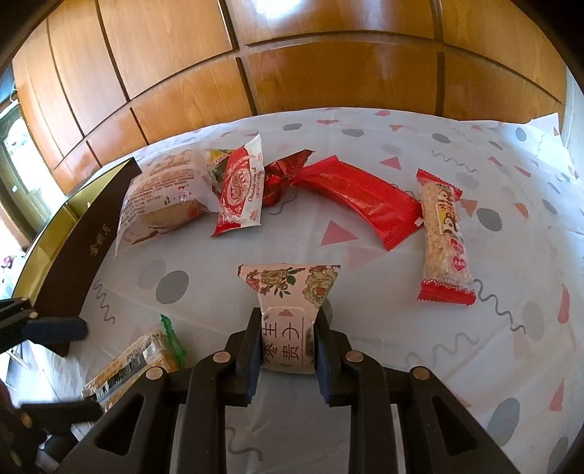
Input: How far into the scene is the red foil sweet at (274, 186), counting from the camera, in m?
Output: Somewhere near 0.178 m.
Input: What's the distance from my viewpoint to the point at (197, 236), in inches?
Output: 7.3 in, roughly.
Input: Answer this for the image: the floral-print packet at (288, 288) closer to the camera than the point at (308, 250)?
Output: Yes
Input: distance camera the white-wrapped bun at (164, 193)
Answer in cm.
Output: 15.5 cm from the camera.
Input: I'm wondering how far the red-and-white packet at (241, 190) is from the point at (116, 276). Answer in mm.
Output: 150 mm
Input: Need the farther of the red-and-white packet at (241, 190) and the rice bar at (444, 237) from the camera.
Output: Probably the red-and-white packet.
